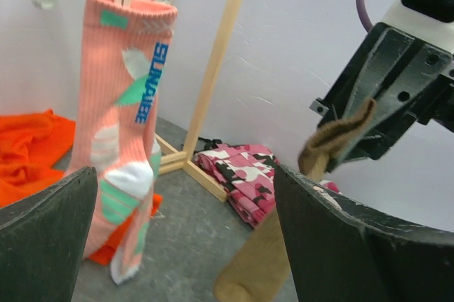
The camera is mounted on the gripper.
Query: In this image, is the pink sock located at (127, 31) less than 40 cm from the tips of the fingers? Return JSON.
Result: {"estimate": true}
